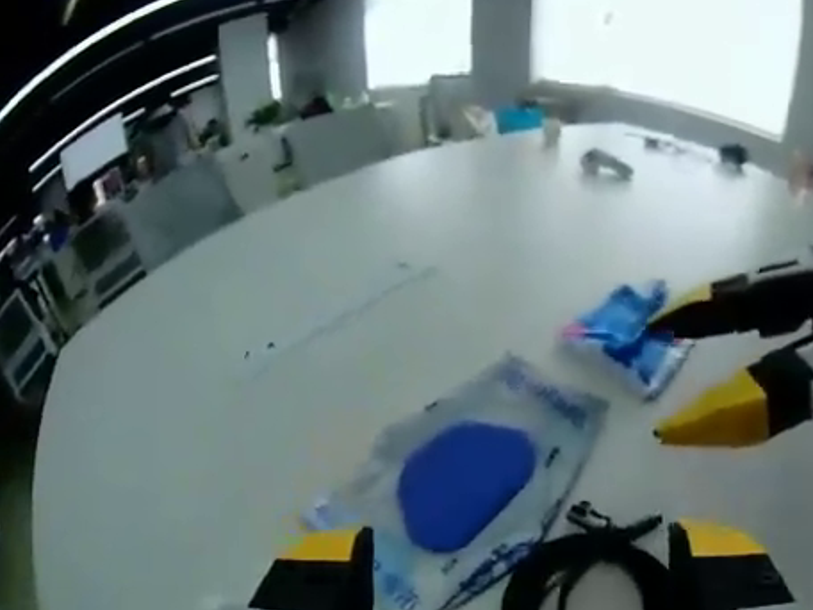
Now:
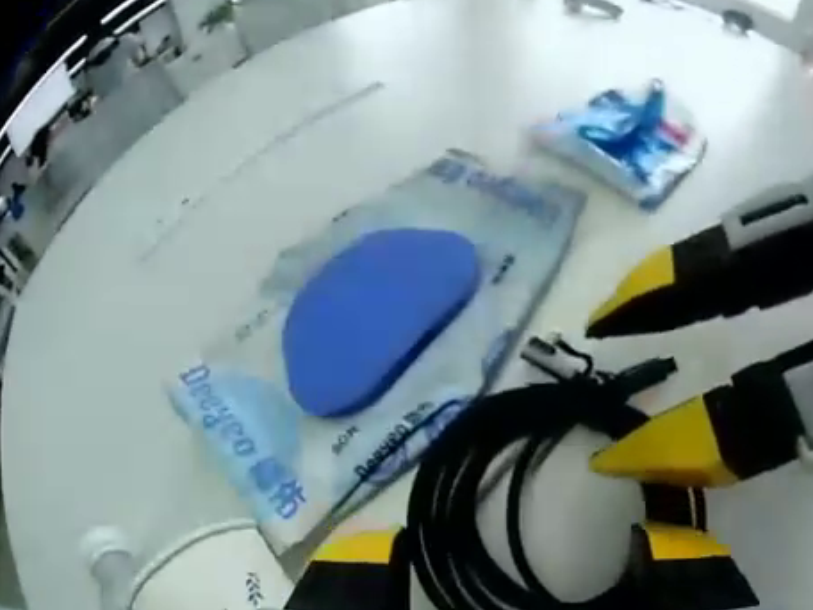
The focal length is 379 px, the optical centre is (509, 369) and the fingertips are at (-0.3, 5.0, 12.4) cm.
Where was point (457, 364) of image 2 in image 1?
[524, 520]
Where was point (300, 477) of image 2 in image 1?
[416, 586]
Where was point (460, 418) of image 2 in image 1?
[529, 554]
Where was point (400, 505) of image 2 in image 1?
[491, 605]
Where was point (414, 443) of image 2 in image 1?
[497, 568]
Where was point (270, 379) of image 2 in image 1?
[389, 521]
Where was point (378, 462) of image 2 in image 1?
[474, 580]
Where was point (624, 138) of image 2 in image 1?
[632, 345]
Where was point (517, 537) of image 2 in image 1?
out of view
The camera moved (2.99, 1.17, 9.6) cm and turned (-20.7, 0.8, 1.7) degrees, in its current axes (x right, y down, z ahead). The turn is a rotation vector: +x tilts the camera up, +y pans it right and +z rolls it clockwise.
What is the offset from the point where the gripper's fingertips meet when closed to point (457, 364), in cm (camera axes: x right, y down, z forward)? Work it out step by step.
Match in image 1: (524, 520)
Lens distortion: small
Without the rotation = (524, 520) rotated by (20.7, -0.8, -1.7) degrees = (520, 375)
Parallax in x = 520 - 457 = 63 px
Pixels from centre = 520 - 509 = 11 px
Depth = (focal length * move right - pixels from centre * move ahead) / parallax = (379 * 2.99 - 11 * 9.6) / 63 = (1133.21 - 105.6) / 63 = 1027.61 / 63 = 16.3 cm
Right of the camera = (x - centre x) * depth / focal length = (457 - 509) * 16.3 / 379 = -2.2 cm
Down from the camera = (y - centre y) * depth / focal length = (364 - 369) * 16.3 / 379 = -0.2 cm
Offset = (right, down, depth) - fingertips = (-2.2, -0.2, 16.3) - (-0.3, 5.0, 12.4) = (-1.9, -5.2, 3.9) cm
Would the fingertips close on that exact spot? no
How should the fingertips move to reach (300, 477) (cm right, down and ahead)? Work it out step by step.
Match in image 1: (416, 586)
Lens distortion: too large to triangulate
Depth ~ 13.4 cm
Right of the camera ~ -8.6 cm
Down from the camera ~ 4.4 cm
Offset = (right, down, depth) - fingertips = (-8.6, 4.4, 13.4) - (-0.3, 5.0, 12.4) = (-8.3, -0.6, 1.0) cm
Would the fingertips close on that exact spot? no
